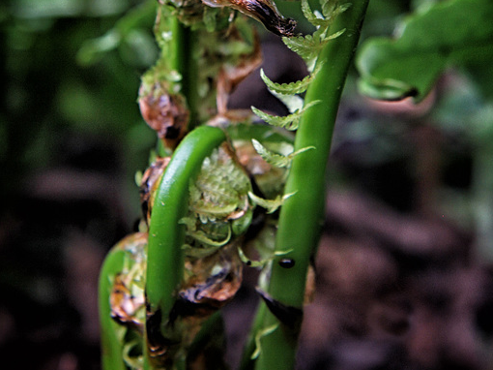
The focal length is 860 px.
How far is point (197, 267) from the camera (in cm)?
18.8
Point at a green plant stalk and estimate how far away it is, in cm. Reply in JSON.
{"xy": [311, 161], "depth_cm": 18.6}
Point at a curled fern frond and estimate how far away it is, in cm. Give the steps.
Location: (289, 85)
Edges: (267, 86), (316, 75)
Apparent span = sqrt((316 - 267)**2 + (86 - 75)**2) = 50 px
True span ~ 1.0 cm
Distance from the camera = focal length * true span / apparent span = 860 * 1.0 / 50 = 17.2 cm
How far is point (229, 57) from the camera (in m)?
0.202
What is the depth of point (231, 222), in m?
0.185
